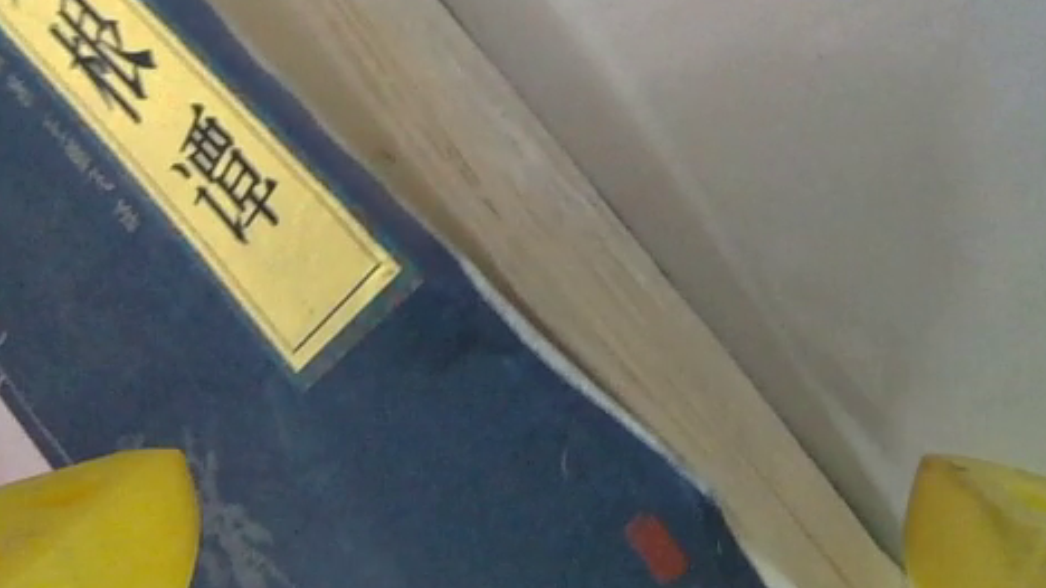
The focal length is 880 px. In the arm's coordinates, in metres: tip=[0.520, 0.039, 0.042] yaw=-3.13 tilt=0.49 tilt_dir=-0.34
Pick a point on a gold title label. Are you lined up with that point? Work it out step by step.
Gold title label: at (121, 81)
Spot straight below the gripper: (563, 481)
Gap right in the picture ≈ -0.061 m
Gap up in the picture ≈ 0.040 m
Picture right, in the arm's axes = (cos(yaw), sin(yaw)) = (cos(-3.13), sin(-3.13)) = (-1.000, -0.012)
Picture up, in the arm's axes = (-sin(yaw), cos(yaw)) = (0.012, -1.000)
Move = gap right × picture right + gap up × picture up = -0.061 × (-1.000, -0.012) + 0.040 × (0.012, -1.000) = (0.061, -0.039) m
Target = tip + move = (0.520, 0.039) + (0.061, -0.039) = (0.581, 0.000) m
Distance to move = √(0.061² + (-0.039)²) = 0.072 m
Lined up (within 0.02 m)? 0.072 ≥ 0.02, so no
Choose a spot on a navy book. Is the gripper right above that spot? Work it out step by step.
Navy book: at (276, 381)
Spot straight below the gripper: (563, 481)
Gap right in the picture ≈ -0.044 m
Gap up in the picture ≈ 0.000 m
Picture right, in the arm's axes = (cos(yaw), sin(yaw)) = (cos(-3.13), sin(-3.13)) = (-1.000, -0.012)
Picture up, in the arm's axes = (-sin(yaw), cos(yaw)) = (0.012, -1.000)
Move = gap right × picture right + gap up × picture up = -0.044 × (-1.000, -0.012) + 0.000 × (0.012, -1.000) = (0.044, 0.001) m
Target = tip + move = (0.520, 0.039) + (0.044, 0.001) = (0.564, 0.040) m
Distance to move = √(0.044² + 0.001²) = 0.044 m
Lined up (within 0.02 m)? 0.044 ≥ 0.02, so no
